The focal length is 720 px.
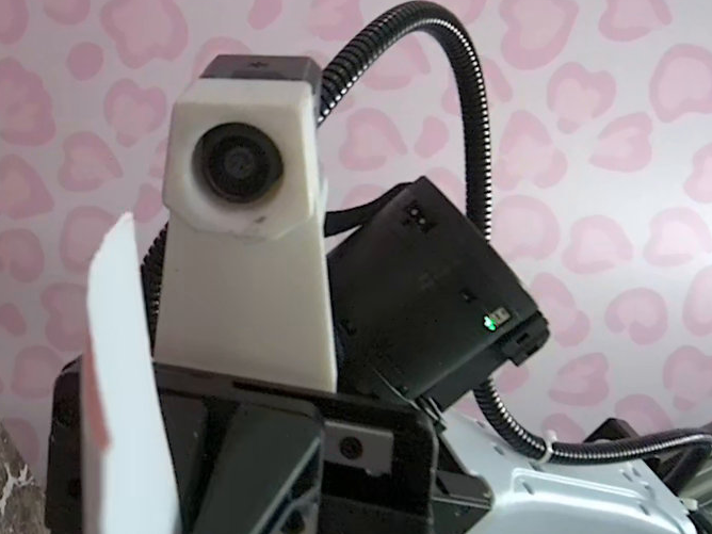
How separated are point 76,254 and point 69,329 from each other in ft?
0.26

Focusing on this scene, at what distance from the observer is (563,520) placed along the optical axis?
1.328ft

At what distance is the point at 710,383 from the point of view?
920 millimetres

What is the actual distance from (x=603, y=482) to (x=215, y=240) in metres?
0.33

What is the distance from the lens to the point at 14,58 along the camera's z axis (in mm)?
632

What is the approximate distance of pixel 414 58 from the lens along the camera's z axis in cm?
75.7

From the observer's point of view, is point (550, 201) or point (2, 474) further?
point (550, 201)

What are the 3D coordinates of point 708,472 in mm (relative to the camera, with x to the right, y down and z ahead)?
(320, 186, 902)

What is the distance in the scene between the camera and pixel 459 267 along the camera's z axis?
0.869ft

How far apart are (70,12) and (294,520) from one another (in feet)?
1.96

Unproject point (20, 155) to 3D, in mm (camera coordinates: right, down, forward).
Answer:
(-328, -104, 655)

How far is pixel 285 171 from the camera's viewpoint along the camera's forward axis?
17.5cm

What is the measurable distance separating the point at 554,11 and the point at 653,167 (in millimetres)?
178

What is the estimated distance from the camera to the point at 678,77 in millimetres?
837

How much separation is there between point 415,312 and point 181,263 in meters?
0.10

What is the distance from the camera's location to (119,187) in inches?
27.31

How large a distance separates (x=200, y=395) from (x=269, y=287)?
0.105 feet

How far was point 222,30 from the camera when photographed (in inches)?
27.19

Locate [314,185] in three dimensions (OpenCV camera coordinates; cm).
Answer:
(-1.1, -1.9, 18.3)
